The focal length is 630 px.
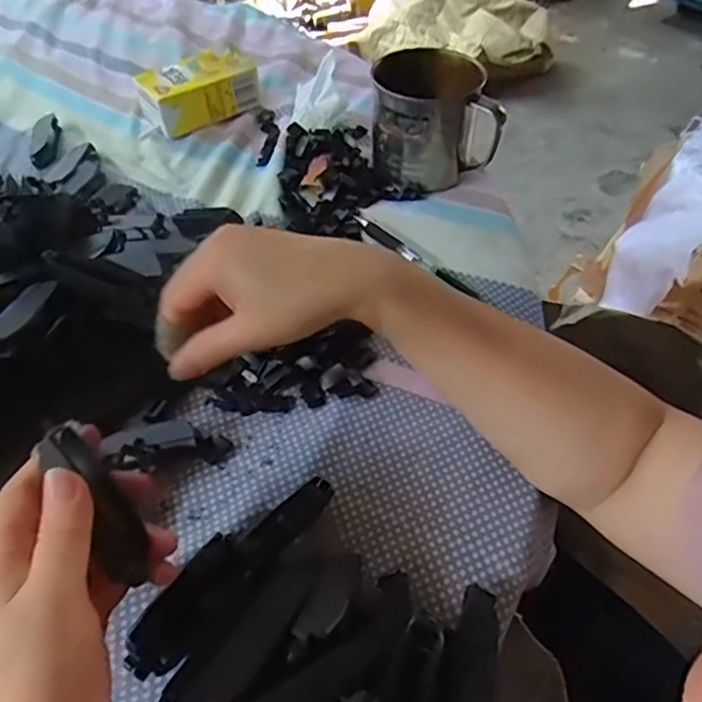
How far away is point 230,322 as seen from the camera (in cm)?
32.4

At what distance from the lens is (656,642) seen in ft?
1.69

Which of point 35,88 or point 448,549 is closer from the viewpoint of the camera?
point 448,549

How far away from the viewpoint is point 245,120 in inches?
25.40

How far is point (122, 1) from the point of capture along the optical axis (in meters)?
0.82

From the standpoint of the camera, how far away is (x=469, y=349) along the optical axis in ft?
1.10

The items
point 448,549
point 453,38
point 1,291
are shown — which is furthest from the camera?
point 453,38

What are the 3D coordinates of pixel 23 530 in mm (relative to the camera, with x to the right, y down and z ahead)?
(-132, 72, 256)

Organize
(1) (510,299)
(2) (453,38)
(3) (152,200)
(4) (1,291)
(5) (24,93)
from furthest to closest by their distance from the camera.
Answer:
(2) (453,38) → (5) (24,93) → (3) (152,200) → (1) (510,299) → (4) (1,291)

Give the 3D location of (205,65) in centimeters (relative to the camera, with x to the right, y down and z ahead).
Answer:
(-14.8, -29.2, 64.8)

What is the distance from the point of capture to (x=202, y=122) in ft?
2.07

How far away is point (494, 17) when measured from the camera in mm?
2358

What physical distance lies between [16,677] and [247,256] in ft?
0.64

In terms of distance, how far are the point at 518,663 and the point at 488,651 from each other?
0.764 feet

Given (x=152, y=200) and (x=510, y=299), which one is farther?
(x=152, y=200)

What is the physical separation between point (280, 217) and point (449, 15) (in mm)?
2205

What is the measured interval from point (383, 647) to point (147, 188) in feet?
1.46

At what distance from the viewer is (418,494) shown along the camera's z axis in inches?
14.63

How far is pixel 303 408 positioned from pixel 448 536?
0.12m

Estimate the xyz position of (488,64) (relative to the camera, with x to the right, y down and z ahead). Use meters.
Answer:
(0.488, -1.014, 2.246)

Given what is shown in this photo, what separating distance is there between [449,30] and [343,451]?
94.04 inches

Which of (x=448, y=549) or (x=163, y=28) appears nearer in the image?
(x=448, y=549)

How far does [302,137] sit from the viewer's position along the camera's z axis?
600 mm
